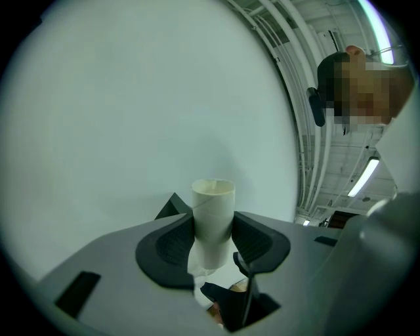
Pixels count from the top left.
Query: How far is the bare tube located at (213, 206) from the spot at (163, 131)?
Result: around 193 millimetres
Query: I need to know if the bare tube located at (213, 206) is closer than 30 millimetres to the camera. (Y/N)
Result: N
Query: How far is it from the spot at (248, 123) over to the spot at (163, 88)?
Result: around 333 millimetres
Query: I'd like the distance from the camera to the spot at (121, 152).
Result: around 150 millimetres
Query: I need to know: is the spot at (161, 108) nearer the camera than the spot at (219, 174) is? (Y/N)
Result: Y
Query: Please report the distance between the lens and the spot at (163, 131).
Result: around 196 millimetres
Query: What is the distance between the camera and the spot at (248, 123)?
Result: around 379 millimetres
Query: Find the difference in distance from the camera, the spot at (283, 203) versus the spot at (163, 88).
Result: around 769 millimetres
